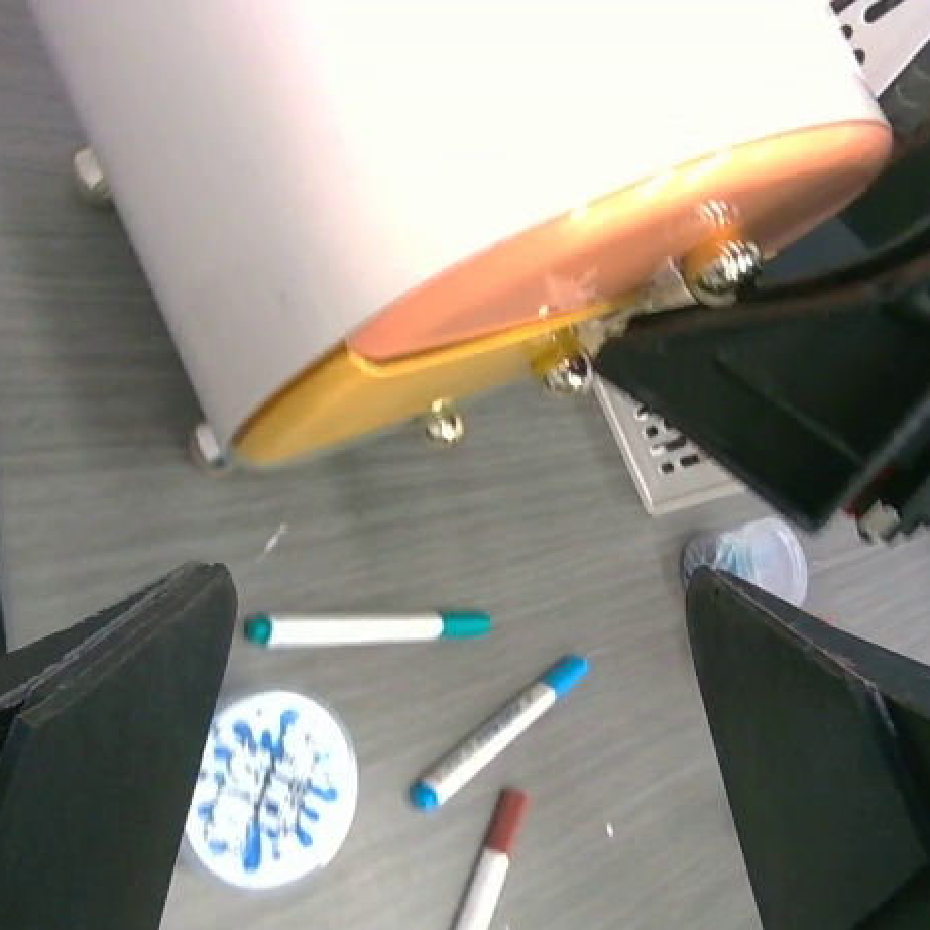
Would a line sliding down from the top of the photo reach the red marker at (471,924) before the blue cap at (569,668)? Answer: no
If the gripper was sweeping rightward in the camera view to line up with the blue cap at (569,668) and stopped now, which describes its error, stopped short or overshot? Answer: stopped short
